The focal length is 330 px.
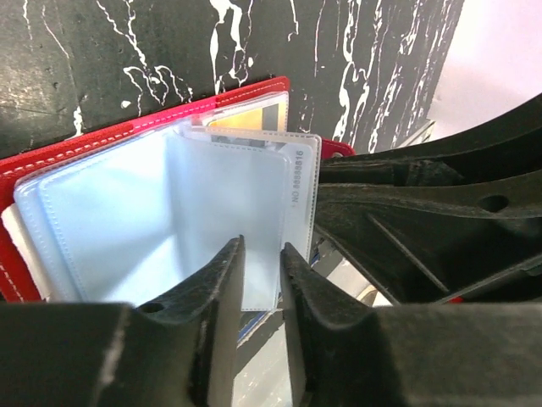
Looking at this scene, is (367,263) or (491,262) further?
(367,263)

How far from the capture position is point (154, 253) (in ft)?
0.476

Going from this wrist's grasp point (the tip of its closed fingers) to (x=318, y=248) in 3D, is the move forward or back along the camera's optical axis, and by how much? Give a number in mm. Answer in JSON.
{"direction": "forward", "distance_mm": 212}

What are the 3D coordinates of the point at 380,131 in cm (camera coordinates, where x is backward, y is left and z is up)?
(-39.2, -13.7, 8.9)

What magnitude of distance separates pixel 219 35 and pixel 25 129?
86mm

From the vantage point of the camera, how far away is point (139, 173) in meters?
0.125

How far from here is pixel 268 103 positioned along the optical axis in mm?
172

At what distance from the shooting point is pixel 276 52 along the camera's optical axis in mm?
180

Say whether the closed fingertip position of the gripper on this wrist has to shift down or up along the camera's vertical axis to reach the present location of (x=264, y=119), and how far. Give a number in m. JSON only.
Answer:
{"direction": "up", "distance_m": 0.064}

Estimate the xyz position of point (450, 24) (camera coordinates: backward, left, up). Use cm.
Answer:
(-47.7, -26.9, 26.4)

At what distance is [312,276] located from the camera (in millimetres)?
100

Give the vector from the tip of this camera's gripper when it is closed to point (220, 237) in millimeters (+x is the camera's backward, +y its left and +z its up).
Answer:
(-1, 18, 5)

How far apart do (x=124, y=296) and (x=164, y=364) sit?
10.5 cm

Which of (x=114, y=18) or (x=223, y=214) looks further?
(x=223, y=214)

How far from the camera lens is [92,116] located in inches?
4.43

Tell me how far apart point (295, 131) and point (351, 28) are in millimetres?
88

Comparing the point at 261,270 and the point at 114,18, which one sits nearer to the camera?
the point at 114,18

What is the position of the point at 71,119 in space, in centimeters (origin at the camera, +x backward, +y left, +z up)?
(-10.7, 6.3, 2.8)

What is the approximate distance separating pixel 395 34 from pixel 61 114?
313 mm

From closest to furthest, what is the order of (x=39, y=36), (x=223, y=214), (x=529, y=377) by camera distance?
1. (x=529, y=377)
2. (x=39, y=36)
3. (x=223, y=214)

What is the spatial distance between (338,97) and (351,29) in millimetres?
49

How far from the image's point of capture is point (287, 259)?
11.7 centimetres

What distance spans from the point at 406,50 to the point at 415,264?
11.68 inches

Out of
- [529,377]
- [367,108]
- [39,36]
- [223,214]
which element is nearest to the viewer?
[529,377]

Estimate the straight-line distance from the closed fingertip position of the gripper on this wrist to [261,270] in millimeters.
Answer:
12

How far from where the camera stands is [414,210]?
5.36 inches

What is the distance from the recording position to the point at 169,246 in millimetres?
151
